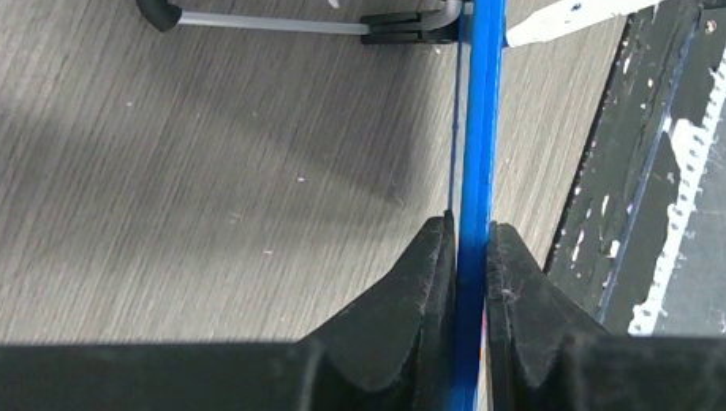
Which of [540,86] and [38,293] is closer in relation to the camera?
[38,293]

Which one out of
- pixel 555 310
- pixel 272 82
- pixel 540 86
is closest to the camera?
pixel 555 310

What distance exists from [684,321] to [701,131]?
0.146 metres

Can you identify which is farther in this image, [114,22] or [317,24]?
[317,24]

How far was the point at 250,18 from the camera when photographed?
0.941 ft

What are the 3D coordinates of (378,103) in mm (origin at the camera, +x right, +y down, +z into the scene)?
(8, -49, 328)

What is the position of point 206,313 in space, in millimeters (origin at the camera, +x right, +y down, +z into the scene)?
(-64, 45, 305)

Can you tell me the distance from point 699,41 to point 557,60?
146 mm

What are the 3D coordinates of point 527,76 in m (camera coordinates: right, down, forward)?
(0.093, -0.073, 0.375)

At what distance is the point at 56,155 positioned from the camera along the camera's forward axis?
10.37 inches

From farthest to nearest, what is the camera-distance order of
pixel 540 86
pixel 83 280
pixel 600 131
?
pixel 600 131, pixel 540 86, pixel 83 280

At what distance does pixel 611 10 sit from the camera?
0.153 metres

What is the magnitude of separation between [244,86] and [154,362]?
0.871 ft

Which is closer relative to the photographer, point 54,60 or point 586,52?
point 54,60

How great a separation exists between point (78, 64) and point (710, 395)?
0.265m

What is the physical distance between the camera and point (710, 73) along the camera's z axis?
0.465 meters

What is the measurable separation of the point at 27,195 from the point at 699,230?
437 mm

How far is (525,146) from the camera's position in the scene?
1.258ft

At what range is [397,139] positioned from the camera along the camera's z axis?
33.7 cm

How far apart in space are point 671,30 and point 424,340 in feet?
1.393

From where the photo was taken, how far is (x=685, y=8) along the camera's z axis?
43.6 centimetres

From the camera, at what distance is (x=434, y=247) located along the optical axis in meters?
0.122

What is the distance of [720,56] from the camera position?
0.468 meters
